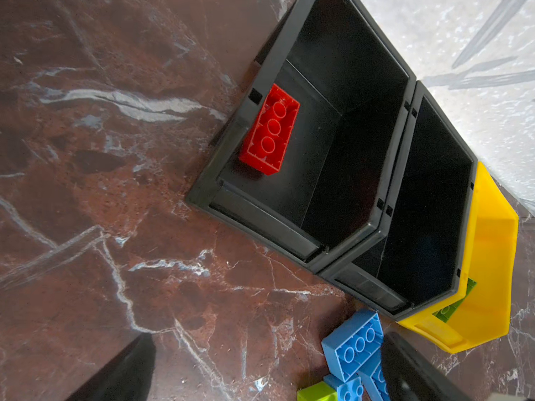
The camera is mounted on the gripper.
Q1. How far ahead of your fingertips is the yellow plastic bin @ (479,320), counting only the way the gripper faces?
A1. 135 millimetres.

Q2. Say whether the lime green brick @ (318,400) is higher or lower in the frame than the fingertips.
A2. In the frame, the lime green brick @ (318,400) appears lower than the fingertips.

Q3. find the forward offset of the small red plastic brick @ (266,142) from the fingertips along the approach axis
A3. 138 millimetres.

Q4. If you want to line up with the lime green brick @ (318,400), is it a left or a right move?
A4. Right.

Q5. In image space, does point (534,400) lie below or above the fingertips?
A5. In the image, point (534,400) is below the fingertips.

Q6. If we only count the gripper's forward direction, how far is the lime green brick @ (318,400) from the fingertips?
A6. 53 millimetres.

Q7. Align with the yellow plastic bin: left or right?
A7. Right.

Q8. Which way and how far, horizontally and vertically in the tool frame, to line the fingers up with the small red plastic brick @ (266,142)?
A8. 1 millimetre to the left, then 45 millimetres up.

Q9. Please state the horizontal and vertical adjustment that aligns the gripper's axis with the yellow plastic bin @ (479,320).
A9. It's 251 millimetres right and 149 millimetres down in the gripper's frame.

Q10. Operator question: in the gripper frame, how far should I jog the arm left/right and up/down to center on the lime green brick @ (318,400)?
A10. The alignment correction needed for the lime green brick @ (318,400) in the gripper's frame is 44 millimetres right and 144 millimetres down.

